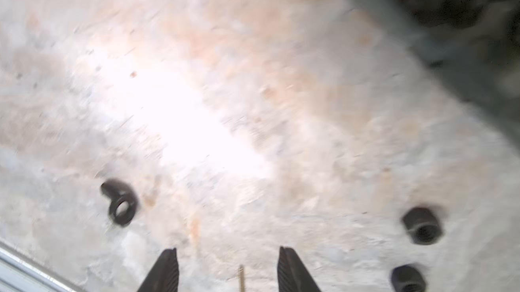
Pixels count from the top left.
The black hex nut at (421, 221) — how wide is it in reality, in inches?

0.8 in

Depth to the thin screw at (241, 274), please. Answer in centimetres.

23.0 cm

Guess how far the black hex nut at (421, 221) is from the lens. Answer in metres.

0.176 m

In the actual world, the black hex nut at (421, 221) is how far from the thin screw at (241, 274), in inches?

5.6 in

